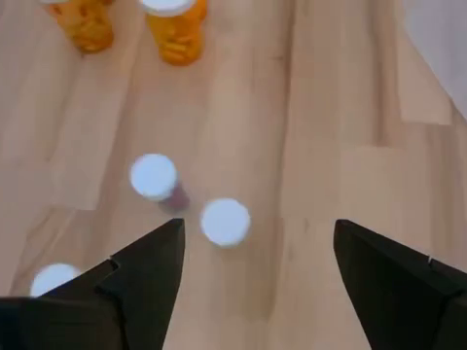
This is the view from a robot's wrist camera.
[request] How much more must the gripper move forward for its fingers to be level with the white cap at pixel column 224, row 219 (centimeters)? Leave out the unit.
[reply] 6.0
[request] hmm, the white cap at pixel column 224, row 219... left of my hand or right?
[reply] left
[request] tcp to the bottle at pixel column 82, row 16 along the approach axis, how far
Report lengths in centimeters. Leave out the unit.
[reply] 17.9
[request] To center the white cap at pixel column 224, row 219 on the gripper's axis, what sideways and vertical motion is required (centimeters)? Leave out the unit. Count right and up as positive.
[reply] -1.6, -2.8
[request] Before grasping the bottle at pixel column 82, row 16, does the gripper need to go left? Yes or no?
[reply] yes
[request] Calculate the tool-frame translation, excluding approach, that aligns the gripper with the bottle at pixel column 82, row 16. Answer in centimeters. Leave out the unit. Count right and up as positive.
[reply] -13.0, 8.8
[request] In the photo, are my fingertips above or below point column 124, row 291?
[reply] above
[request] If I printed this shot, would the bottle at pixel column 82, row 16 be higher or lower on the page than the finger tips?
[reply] higher
